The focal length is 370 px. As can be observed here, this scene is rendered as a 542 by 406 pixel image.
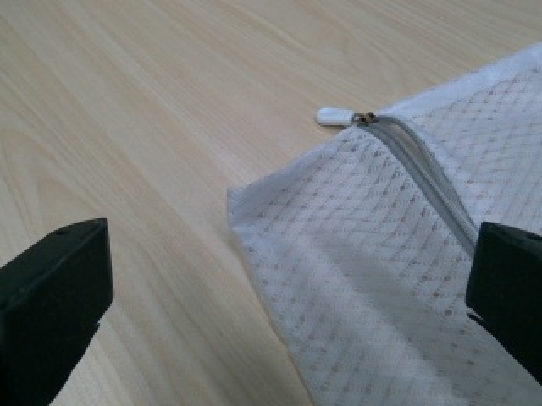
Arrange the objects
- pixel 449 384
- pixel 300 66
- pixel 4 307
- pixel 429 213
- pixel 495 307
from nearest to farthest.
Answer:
1. pixel 4 307
2. pixel 495 307
3. pixel 449 384
4. pixel 429 213
5. pixel 300 66

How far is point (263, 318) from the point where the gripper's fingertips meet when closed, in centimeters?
4.3

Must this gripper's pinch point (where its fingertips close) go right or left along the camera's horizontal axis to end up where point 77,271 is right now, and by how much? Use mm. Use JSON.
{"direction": "left", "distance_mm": 42}

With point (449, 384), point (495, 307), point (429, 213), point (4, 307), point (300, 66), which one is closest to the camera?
point (4, 307)

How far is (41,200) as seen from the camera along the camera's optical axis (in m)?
0.16

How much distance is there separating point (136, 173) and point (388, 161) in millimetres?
114

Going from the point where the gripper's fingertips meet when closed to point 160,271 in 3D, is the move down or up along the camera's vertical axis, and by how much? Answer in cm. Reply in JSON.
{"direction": "down", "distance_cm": 2.1}

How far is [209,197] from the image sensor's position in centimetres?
16.3

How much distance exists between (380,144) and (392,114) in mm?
31

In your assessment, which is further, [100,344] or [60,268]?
[100,344]

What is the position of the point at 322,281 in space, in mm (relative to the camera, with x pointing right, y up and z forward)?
(20, -31, 144)

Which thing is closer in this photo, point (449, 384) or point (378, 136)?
point (449, 384)

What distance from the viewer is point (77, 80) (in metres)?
0.20

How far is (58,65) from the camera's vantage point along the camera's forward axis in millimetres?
206

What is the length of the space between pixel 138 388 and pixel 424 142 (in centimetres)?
15.4

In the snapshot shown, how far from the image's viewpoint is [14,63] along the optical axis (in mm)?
207

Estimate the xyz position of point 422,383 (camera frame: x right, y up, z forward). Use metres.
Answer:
(0.051, -0.061, 0.127)

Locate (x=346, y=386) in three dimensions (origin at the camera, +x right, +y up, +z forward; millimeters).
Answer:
(25, -62, 125)

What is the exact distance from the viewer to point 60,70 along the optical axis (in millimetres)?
204

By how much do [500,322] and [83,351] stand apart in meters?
0.09

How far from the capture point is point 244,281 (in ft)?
0.47

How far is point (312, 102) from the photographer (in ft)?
0.64

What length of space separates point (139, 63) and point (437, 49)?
174mm

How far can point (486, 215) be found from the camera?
15.9 centimetres

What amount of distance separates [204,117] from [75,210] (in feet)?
0.25

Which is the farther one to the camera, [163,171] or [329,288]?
[163,171]

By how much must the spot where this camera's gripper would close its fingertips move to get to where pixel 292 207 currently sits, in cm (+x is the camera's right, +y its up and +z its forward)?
(0.6, 0.5, 4.8)
